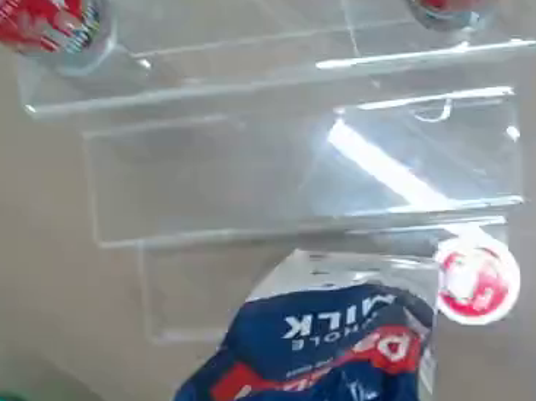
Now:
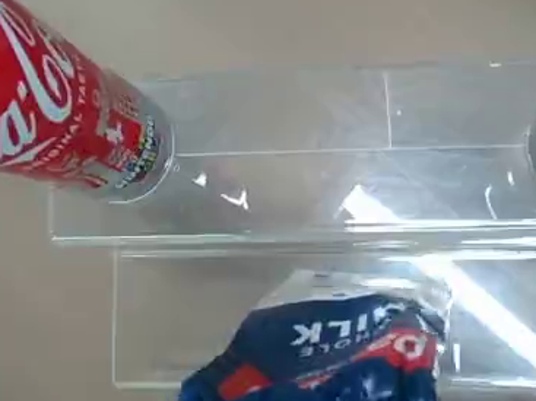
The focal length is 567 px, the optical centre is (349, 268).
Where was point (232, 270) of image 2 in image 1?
[194, 154]
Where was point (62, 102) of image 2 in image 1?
out of view
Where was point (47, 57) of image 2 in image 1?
out of view
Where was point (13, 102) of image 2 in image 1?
out of view
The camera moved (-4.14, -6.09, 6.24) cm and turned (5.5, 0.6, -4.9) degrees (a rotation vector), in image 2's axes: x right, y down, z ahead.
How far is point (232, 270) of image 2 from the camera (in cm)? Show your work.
In image 1: (194, 154)
Lens distortion: small
Corrected for the turn = (194, 154) rotated by (-5.5, -0.6, 4.9) degrees = (198, 197)
Disparity in y = 197 − 270 = -73 px
Pixels from centre = 197 − 268 = -71 px
Depth = (focal length × move down − pixels from centre × move ahead) ÷ disparity = (567 × (-6.09) − (-71) × 6.24) ÷ (-73) = (-3453.03 − (-443.04)) ÷ (-73) = -3009.99 ÷ (-73) = 41.2 cm
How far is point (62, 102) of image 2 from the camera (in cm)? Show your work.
In image 1: out of view, so can't triangulate
Depth ≈ 17.0 cm
